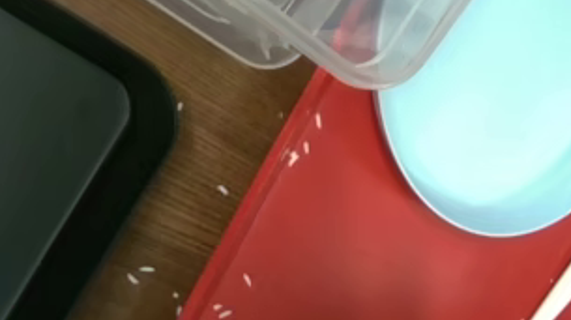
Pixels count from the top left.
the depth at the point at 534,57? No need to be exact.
Roughly 32 centimeters from the viewpoint.
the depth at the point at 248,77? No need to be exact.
Roughly 27 centimeters from the viewpoint.
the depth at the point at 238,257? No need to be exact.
Roughly 28 centimeters from the viewpoint.
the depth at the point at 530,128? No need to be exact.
Roughly 33 centimeters from the viewpoint.
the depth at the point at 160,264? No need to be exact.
Roughly 27 centimeters from the viewpoint.
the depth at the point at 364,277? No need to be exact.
Roughly 31 centimeters from the viewpoint.
